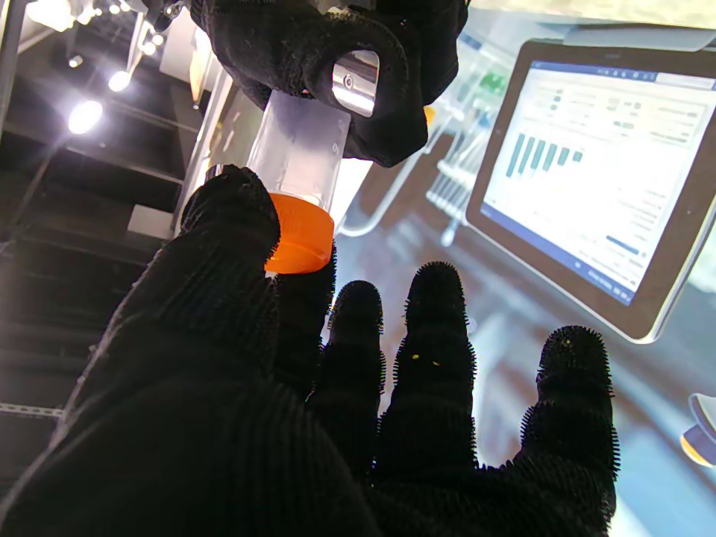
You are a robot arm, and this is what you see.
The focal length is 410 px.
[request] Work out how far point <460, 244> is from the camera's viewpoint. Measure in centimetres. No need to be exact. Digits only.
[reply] 83
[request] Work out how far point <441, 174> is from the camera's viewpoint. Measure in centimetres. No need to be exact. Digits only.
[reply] 91
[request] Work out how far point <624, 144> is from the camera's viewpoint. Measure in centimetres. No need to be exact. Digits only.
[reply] 64
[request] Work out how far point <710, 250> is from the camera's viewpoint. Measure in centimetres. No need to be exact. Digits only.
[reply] 53
